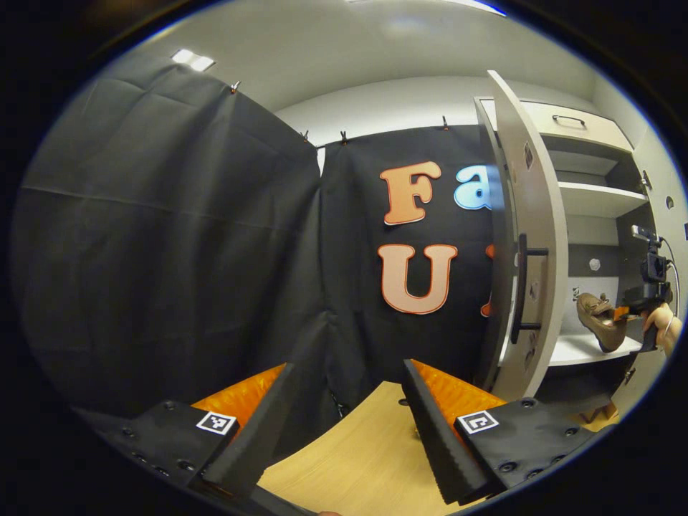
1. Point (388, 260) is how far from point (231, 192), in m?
Approx. 0.687 m
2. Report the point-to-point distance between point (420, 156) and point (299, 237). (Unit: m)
Approx. 0.699 m
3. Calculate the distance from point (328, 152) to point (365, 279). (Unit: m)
Approx. 0.774 m
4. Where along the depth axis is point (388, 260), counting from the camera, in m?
Approx. 0.971 m
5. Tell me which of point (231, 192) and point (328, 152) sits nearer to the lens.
Point (231, 192)
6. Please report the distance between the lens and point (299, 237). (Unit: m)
Approx. 1.010 m
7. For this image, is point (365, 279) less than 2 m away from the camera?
Yes
